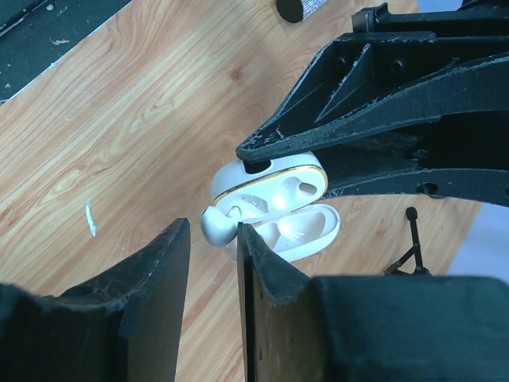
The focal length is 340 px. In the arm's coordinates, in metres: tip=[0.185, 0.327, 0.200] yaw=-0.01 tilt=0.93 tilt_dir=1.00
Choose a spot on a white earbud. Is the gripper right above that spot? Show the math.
White earbud: at (218, 223)
Going straight down, the gripper lands at: (212, 230)
Offset right in the picture ≈ 0.001 m
Offset up in the picture ≈ 0.004 m
Picture right, in the arm's axes = (cos(yaw), sin(yaw)) = (cos(-0.01), sin(-0.01)) = (1.000, -0.010)
Picture up, in the arm's axes = (-sin(yaw), cos(yaw)) = (0.010, 1.000)
Move = offset right × picture right + offset up × picture up = 0.001 × (1.000, -0.010) + 0.004 × (0.010, 1.000) = (0.001, 0.004) m
Target = tip + move = (0.185, 0.327) + (0.001, 0.004) = (0.186, 0.331) m
Distance to move = √(0.001² + 0.004²) = 0.004 m
Lined up (within 0.02 m)? 0.004 < 0.02, so yes
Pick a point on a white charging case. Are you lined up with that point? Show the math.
White charging case: at (272, 194)
Going straight down, the gripper lands at: (212, 230)
Offset right in the picture ≈ 0.023 m
Offset up in the picture ≈ 0.015 m
Picture right, in the arm's axes = (cos(yaw), sin(yaw)) = (cos(-0.01), sin(-0.01)) = (1.000, -0.010)
Picture up, in the arm's axes = (-sin(yaw), cos(yaw)) = (0.010, 1.000)
Move = offset right × picture right + offset up × picture up = 0.023 × (1.000, -0.010) + 0.015 × (0.010, 1.000) = (0.023, 0.015) m
Target = tip + move = (0.185, 0.327) + (0.023, 0.015) = (0.208, 0.342) m
Distance to move = √(0.023² + 0.015²) = 0.027 m
Lined up (within 0.02 m)? 0.027 ≥ 0.02, so no
